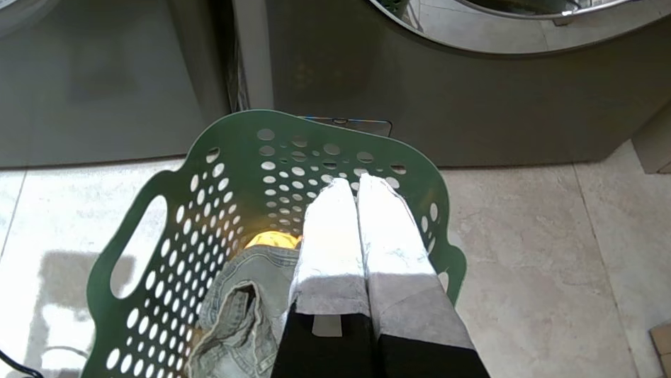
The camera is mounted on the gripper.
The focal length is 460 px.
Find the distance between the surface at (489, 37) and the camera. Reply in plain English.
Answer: The range from the camera to the surface at (489, 37) is 558 mm.
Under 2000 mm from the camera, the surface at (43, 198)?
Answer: yes
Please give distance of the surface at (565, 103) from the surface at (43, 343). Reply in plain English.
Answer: The distance separating the surface at (565, 103) and the surface at (43, 343) is roughly 874 mm.
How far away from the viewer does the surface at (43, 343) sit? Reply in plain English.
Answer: Seen from the camera, the surface at (43, 343) lies at a depth of 669 mm.
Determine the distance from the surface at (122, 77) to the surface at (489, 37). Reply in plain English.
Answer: The surface at (122, 77) and the surface at (489, 37) sit about 501 mm from each other.
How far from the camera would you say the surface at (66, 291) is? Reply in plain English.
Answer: From the viewpoint of this photo, the surface at (66, 291) is 712 mm away.
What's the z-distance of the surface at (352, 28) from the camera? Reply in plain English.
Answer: The range from the camera to the surface at (352, 28) is 567 mm.
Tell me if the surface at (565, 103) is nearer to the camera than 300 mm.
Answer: no
